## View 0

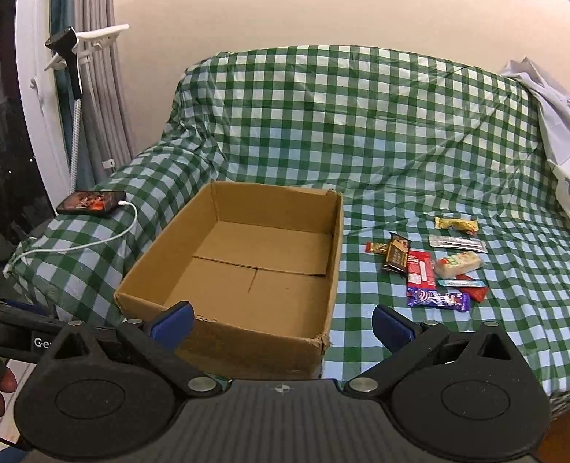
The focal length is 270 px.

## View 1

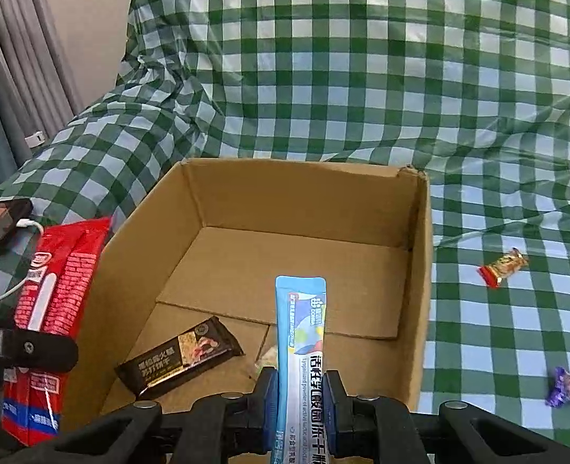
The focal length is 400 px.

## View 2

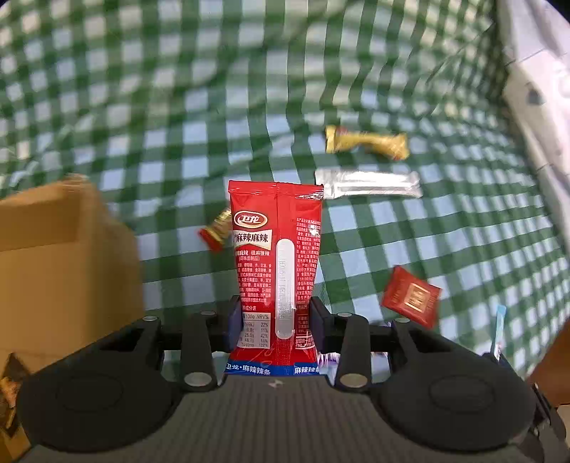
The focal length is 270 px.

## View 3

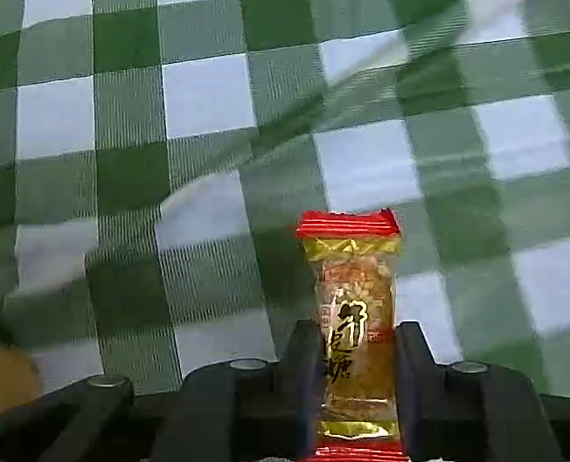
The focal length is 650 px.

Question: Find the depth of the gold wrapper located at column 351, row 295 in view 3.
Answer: 14.7 cm, roughly.

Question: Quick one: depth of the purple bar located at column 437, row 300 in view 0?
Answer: 42.5 cm from the camera.

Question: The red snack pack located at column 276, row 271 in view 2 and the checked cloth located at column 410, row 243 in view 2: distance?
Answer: The distance is about 25.1 cm.

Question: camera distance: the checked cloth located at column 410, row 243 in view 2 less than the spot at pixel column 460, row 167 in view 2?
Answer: yes

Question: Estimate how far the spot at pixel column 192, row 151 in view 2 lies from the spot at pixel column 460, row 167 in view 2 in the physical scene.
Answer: Best guess: 44.7 cm.

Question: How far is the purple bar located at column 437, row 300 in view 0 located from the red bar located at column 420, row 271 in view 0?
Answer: Roughly 9.0 cm in a straight line.

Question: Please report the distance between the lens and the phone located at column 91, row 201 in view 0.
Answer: The phone located at column 91, row 201 in view 0 sits about 44.1 cm away.

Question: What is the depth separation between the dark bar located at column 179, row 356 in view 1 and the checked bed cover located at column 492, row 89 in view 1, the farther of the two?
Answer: It's 19.0 cm deeper.

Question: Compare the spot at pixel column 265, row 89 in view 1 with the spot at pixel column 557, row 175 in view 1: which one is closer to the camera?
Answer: The closer one is the spot at pixel column 557, row 175 in view 1.

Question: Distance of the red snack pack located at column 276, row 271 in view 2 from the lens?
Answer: That's 14.3 cm.

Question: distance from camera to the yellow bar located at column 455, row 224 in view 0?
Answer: 60.5 cm, roughly.

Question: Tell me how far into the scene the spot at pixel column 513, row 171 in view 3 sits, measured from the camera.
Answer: Depth: 22.8 cm.

